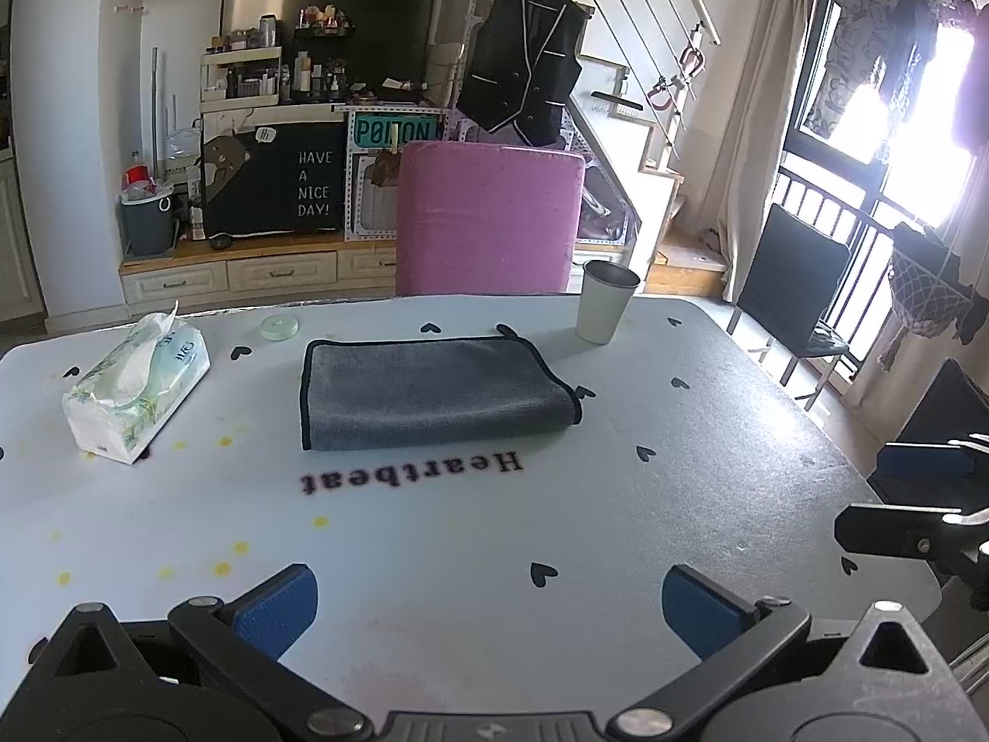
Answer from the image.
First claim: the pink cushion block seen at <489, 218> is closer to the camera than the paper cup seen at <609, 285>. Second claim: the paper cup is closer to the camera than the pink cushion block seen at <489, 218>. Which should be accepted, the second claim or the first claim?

the second claim

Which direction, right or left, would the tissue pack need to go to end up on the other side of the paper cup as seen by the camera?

right

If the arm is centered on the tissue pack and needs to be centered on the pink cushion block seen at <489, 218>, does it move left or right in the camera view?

right

